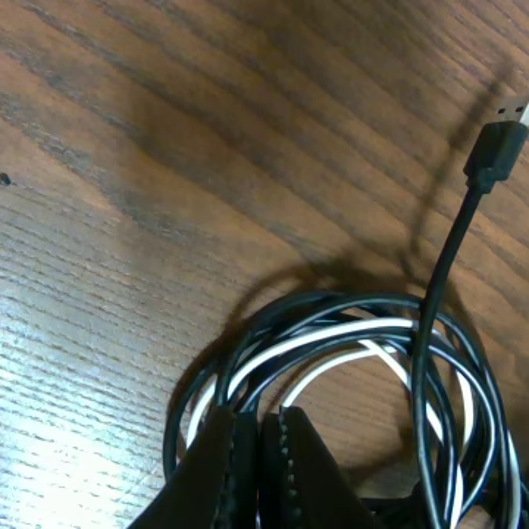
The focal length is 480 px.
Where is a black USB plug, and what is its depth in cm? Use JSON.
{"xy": [495, 152], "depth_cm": 15.5}
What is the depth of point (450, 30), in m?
0.16
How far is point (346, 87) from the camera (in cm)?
15.6
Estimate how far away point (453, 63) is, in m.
0.16
